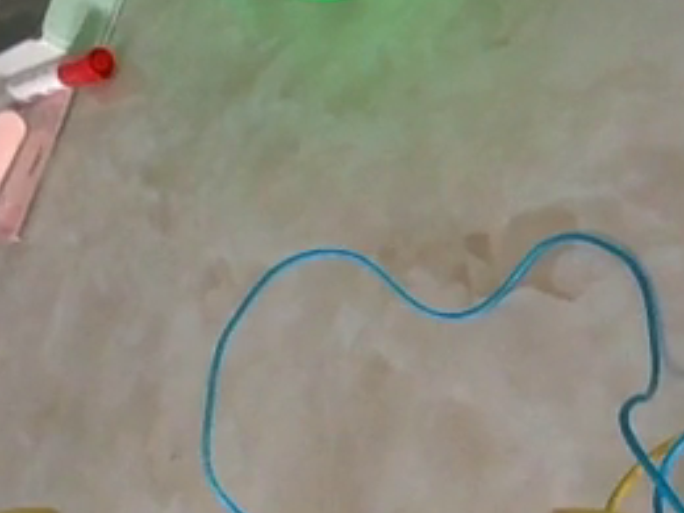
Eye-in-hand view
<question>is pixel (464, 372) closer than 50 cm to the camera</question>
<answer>Yep.</answer>
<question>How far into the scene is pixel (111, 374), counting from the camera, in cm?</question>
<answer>43.0 cm.</answer>
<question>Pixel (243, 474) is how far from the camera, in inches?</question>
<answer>13.4 in.</answer>
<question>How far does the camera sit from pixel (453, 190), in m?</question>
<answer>0.316 m.</answer>
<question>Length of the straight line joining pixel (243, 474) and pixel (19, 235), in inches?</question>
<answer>10.8 in.</answer>
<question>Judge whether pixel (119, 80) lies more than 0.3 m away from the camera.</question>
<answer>Yep.</answer>
